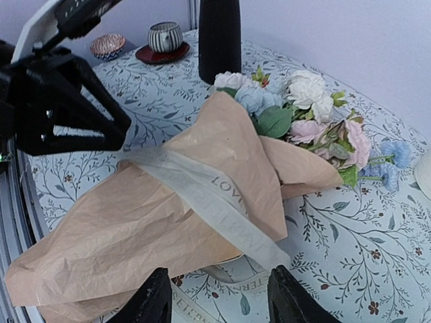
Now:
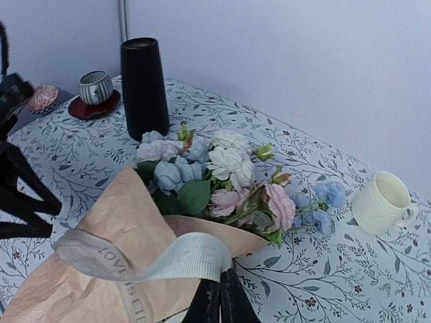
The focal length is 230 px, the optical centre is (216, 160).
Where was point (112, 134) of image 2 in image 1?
[182, 77]
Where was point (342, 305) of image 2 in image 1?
[404, 264]
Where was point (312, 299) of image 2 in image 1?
[377, 251]
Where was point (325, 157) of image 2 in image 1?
[389, 123]
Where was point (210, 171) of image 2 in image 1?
[290, 102]
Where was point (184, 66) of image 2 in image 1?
[253, 26]
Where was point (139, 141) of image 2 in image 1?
[211, 83]
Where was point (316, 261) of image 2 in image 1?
[381, 214]
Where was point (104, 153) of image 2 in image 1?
[174, 91]
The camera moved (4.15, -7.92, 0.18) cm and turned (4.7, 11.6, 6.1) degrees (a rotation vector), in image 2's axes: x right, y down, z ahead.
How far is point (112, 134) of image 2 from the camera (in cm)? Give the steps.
Match in image 1: (182, 77)
Lens distortion: too large to triangulate
Depth by eye ~ 50.1 cm
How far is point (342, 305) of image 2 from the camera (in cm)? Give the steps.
Match in image 1: (404, 264)
Lens distortion: too large to triangulate
Depth by eye ~ 26.5 cm
